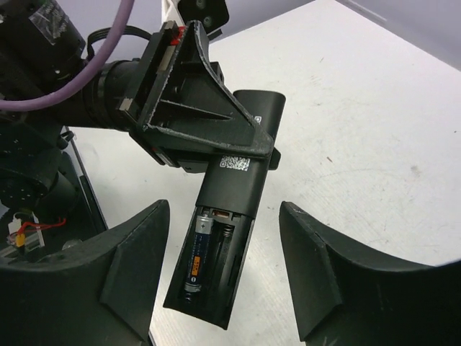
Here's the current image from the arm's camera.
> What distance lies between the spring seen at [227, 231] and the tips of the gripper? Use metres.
approx. 0.022 metres
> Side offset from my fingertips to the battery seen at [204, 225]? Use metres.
0.011 metres to the left
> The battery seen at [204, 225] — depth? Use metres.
approx. 0.163 metres
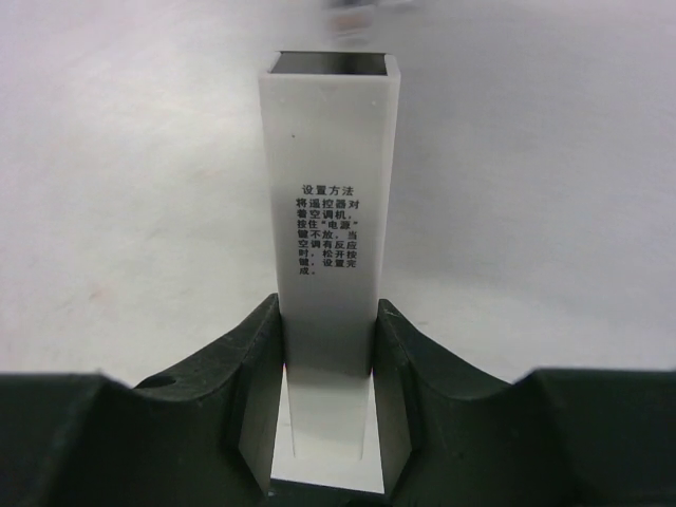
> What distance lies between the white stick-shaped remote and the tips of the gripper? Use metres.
approx. 0.082 metres
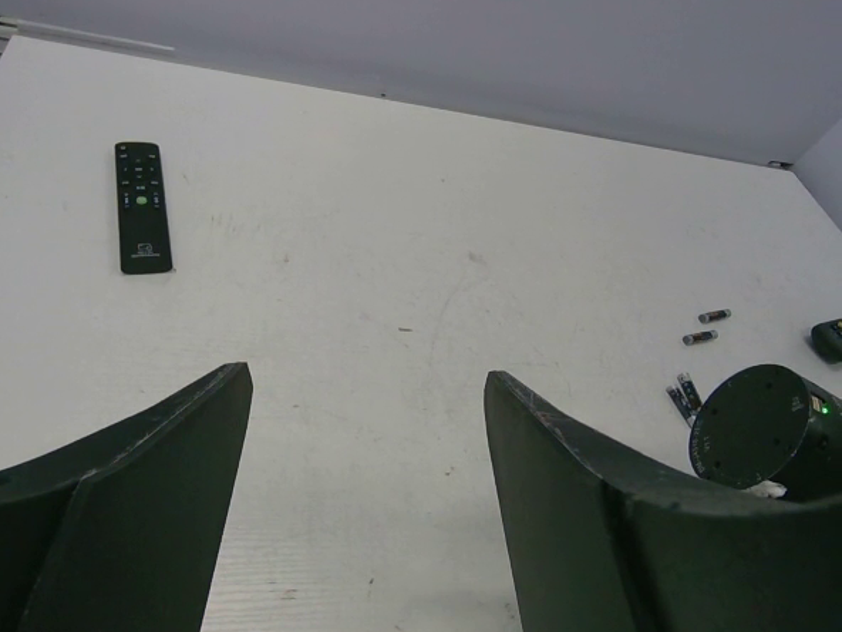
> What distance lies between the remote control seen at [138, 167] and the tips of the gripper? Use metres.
approx. 0.450 metres
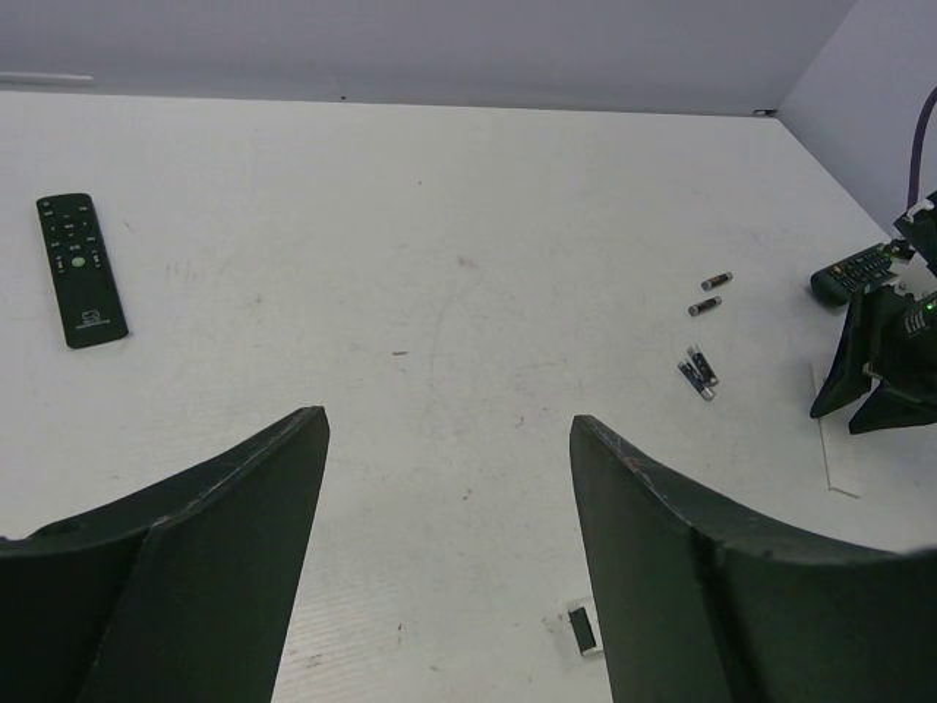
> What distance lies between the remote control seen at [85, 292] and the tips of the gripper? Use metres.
approx. 0.403 metres
